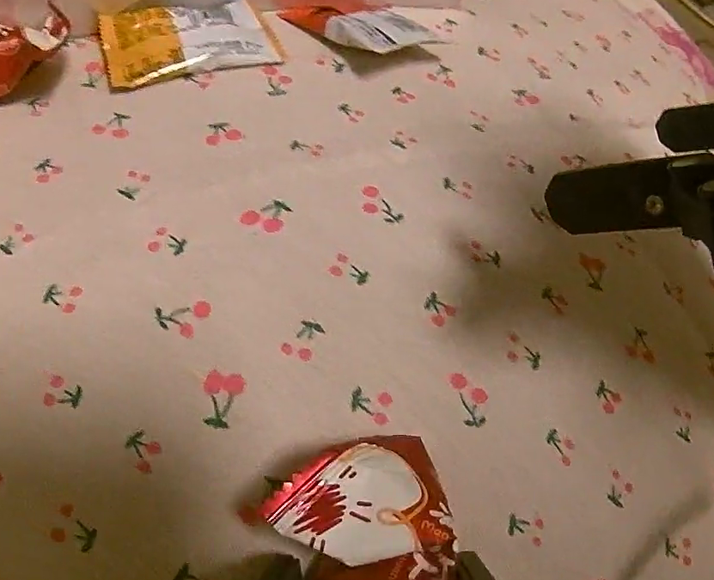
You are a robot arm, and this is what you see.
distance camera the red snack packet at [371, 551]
Looks like 12.8cm.
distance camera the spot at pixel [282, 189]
Looks like 23.0cm.
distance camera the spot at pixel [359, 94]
Looks like 27.3cm.
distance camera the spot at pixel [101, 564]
Looks like 14.7cm.
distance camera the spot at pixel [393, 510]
Looks like 13.4cm.
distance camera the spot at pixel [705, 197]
Looks like 11.7cm.
